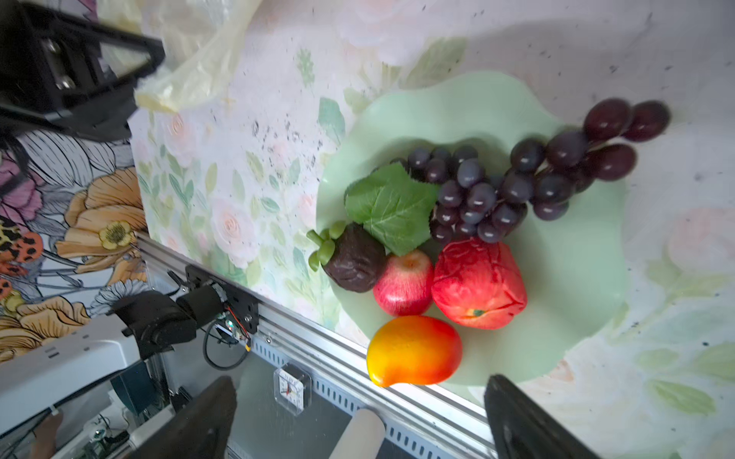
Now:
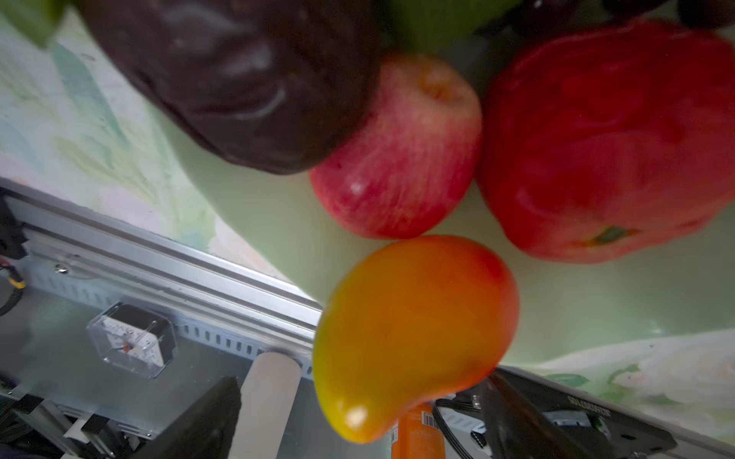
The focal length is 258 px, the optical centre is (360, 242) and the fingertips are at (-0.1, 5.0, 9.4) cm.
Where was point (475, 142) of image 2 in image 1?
[423, 279]
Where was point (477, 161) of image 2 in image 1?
[428, 286]
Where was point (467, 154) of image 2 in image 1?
[421, 284]
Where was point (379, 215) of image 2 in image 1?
[393, 306]
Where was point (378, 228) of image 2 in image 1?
[394, 311]
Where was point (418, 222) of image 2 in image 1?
[408, 309]
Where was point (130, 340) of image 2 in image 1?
[290, 385]
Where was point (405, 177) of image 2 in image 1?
[398, 292]
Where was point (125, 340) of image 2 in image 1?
[288, 385]
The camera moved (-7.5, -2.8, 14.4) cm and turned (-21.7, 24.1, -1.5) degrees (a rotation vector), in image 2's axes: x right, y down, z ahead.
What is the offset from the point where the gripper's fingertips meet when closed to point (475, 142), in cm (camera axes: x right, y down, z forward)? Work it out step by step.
Same point in image 1: (423, 279)
Lens distortion: small
Corrected for the turn = (423, 279) rotated by (21.7, -24.1, 1.5) degrees = (312, 179)
Parallax in x = 312 - 475 = -163 px
Pixels from centre = 312 - 360 = -48 px
Depth = (focal length · move right - pixels from centre · move ahead) / parallax = (258 · (-7.5) - (-48) · 14.4) / (-163) = (-1935 - (-691.2)) / (-163) = -1243.8 / (-163) = 7.6 cm
Right of the camera ≈ 3.4 cm
Down from the camera ≈ -2.8 cm
Offset = (right, down, depth) - fingertips = (3.4, -2.8, 7.6) - (-0.1, 5.0, 9.4) = (3.5, -7.8, -1.8) cm
Between the fingers? no
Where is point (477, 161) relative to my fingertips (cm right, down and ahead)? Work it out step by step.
Same point in image 1: (428, 286)
Lens distortion: small
Corrected for the turn = (428, 286) rotated by (21.7, -24.1, 1.5) degrees = (317, 186)
Parallax in x = 317 - 477 = -160 px
Pixels from centre = 317 - 360 = -43 px
Depth = (focal length · move right - pixels from centre · move ahead) / parallax = (258 · (-7.5) - (-43) · 14.4) / (-160) = (-1935 - (-619.2)) / (-160) = -1315.8 / (-160) = 8.2 cm
Right of the camera = (x - centre x) · depth / focal length = (477 - 360) · 8.2 / 258 = 3.7 cm
Down from the camera = (y - centre y) · depth / focal length = (161 - 242) · 8.2 / 258 = -2.6 cm
Offset = (right, down, depth) - fingertips = (3.7, -2.6, 8.2) - (-0.1, 5.0, 9.4) = (3.8, -7.6, -1.2) cm
Between the fingers? no
